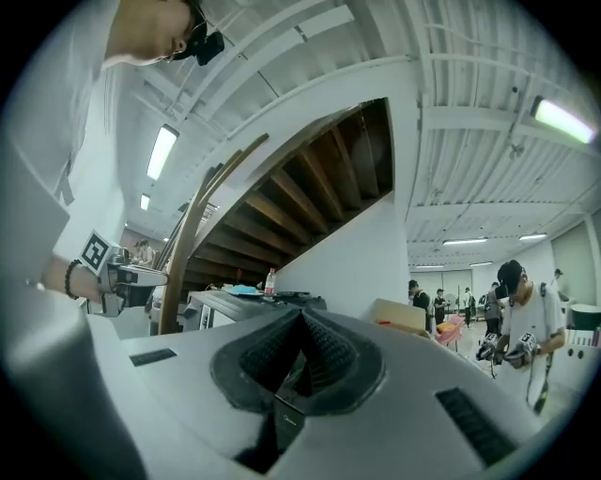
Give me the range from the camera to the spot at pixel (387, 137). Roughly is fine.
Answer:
The depth is 1.06 m.
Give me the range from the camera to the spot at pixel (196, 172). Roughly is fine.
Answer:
The depth is 1.79 m.
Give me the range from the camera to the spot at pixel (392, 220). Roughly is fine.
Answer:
The depth is 1.65 m.
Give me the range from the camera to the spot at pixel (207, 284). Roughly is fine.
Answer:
The depth is 1.64 m.
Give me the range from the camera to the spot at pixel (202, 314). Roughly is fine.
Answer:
The depth is 0.66 m.
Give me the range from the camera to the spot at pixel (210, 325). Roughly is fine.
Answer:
The depth is 0.61 m.
